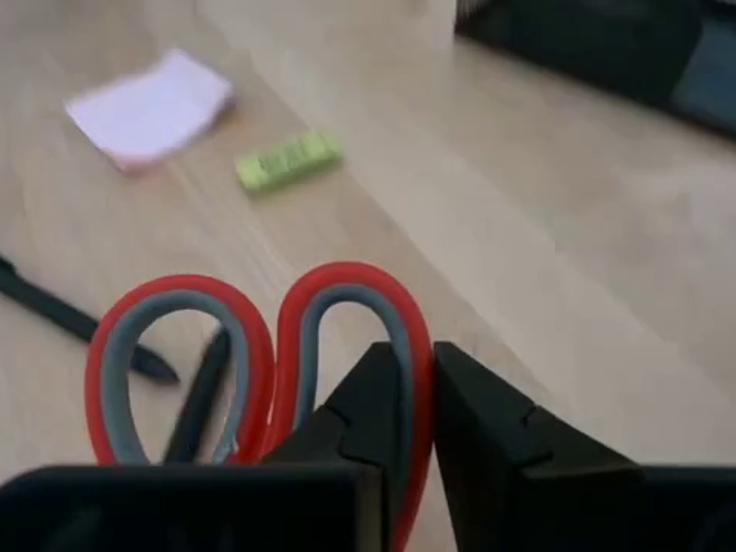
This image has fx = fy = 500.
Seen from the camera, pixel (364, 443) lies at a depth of 6.3cm.
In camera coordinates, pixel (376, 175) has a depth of 23.1cm.
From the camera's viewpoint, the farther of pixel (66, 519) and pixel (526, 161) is pixel (526, 161).
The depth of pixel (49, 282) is 21.1cm.
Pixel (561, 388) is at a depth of 16.6cm.
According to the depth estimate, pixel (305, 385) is 9.5cm from the camera.
